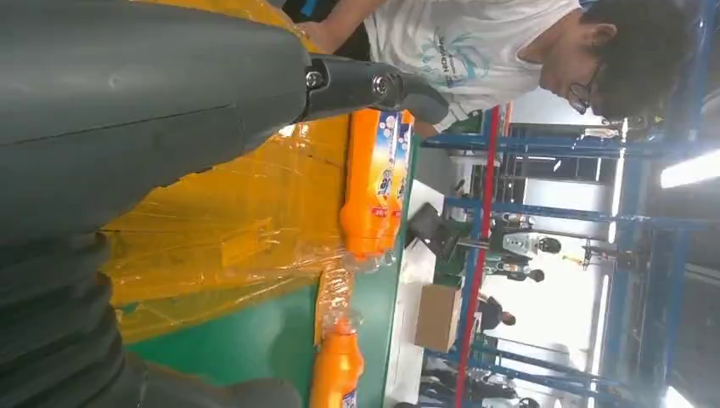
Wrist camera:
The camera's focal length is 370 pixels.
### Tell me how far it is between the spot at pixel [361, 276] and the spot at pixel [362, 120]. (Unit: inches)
roughly 12.6in

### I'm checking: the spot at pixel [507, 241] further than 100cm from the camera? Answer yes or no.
yes

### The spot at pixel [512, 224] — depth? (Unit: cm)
Depth: 355.2cm.

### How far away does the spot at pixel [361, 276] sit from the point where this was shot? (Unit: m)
Approximately 0.714m.

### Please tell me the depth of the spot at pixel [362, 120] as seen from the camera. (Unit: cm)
Somewhere near 53.2cm.

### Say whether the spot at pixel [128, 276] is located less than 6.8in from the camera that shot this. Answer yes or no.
no

